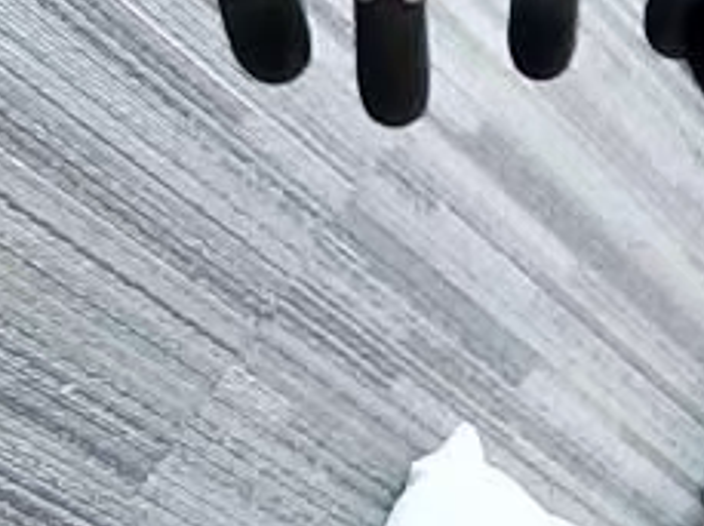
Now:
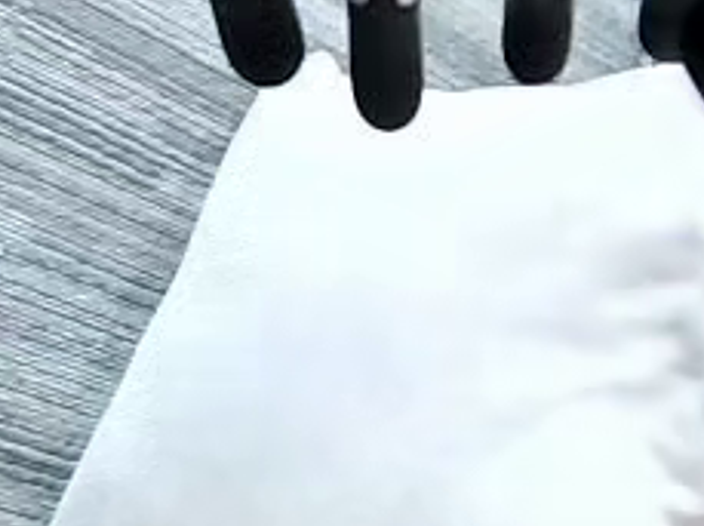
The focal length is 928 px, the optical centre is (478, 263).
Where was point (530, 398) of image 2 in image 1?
out of view
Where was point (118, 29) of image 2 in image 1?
[392, 246]
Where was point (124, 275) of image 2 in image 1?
[349, 461]
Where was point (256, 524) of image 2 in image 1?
out of view
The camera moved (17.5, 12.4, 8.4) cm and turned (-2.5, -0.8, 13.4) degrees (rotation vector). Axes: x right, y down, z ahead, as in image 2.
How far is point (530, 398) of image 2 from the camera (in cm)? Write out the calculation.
Same point in image 1: out of view, so can't triangulate
Estimated depth ≈ 39.1 cm
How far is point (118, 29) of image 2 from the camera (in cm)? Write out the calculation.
Same point in image 1: (392, 246)
Lens distortion: small
With the camera's turn undone = (392, 246) rotated by (2.5, 0.8, -13.4) degrees = (399, 225)
Disparity in x = 399 − 118 = 281 px
Pixels from centre = 399 − 478 = -79 px
Depth = (focal length × move right − pixels from centre × move ahead) / disparity = (928 × 17.5 − (-79) × 8.4) / 281 = (16240 − (-663.6)) / 281 = 16903.6 / 281 = 60.2 cm
